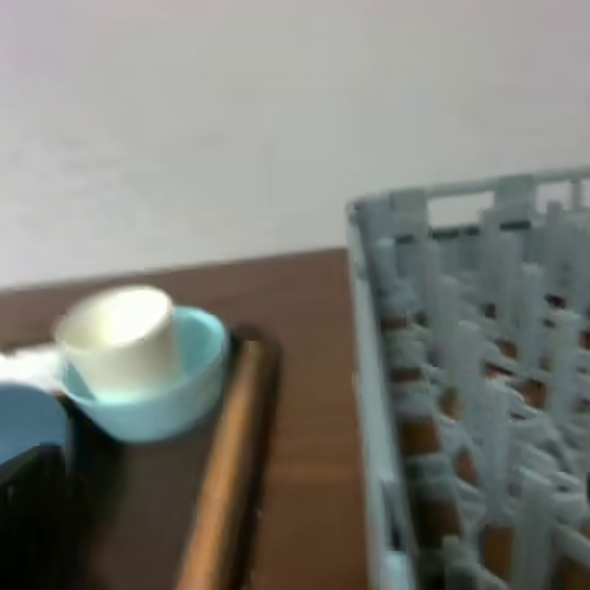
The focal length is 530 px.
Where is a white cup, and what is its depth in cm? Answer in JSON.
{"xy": [128, 312], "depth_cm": 37.6}
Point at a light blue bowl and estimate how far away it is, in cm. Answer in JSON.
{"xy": [148, 418], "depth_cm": 35.2}
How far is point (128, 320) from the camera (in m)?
0.376
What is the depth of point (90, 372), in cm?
33.9
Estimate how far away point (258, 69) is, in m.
0.544
